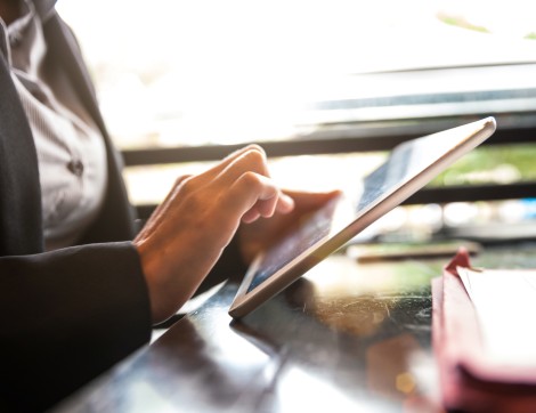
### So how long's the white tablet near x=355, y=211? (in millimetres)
~230 mm

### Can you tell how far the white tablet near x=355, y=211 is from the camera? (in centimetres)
~53.3 cm

